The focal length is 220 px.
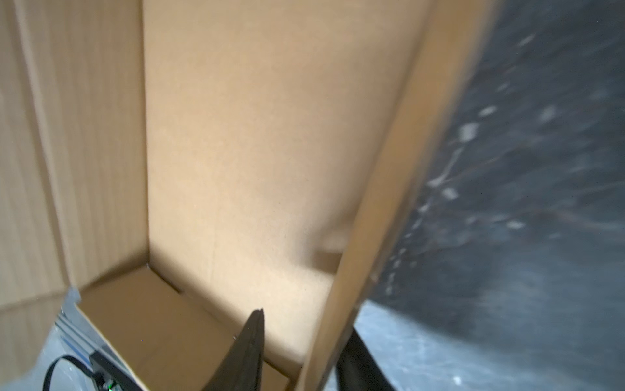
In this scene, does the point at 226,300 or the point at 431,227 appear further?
the point at 226,300

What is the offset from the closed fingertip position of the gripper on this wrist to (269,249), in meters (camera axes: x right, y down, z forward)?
(-0.016, -0.022, 0.032)

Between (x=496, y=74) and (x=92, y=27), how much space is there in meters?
0.182

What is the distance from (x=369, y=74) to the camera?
8.4 cm

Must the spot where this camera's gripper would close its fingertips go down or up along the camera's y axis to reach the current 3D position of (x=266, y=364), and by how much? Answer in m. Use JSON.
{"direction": "down", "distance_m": 0.059}

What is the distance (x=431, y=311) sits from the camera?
0.094m

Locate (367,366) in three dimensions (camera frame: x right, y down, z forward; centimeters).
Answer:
(2.0, 4.5, 6.2)

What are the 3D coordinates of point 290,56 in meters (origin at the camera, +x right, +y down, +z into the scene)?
(-0.003, -0.055, 0.093)

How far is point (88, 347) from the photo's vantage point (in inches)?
14.76

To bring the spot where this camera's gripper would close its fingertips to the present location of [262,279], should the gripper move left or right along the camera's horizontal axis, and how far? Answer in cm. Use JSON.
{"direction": "left", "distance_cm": 2.1}

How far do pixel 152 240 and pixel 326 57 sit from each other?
18.6 cm

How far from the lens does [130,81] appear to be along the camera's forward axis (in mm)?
136

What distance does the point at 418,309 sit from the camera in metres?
0.096

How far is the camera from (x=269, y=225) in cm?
12.2

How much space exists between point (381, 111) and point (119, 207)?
181mm

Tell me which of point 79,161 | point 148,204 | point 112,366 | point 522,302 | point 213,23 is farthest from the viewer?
point 112,366

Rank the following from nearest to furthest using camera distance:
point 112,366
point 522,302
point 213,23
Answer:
point 522,302 < point 213,23 < point 112,366

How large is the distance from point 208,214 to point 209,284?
5.5 cm

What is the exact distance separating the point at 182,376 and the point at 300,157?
149mm

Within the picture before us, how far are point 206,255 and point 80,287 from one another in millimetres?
99

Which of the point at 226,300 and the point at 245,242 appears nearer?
the point at 245,242

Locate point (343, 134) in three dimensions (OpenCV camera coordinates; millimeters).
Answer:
(19, -24, 93)

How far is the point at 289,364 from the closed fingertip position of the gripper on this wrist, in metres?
0.075

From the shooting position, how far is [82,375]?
386mm

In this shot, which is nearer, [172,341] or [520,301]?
[520,301]

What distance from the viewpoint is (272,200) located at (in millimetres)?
117

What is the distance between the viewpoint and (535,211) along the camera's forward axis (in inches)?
2.83
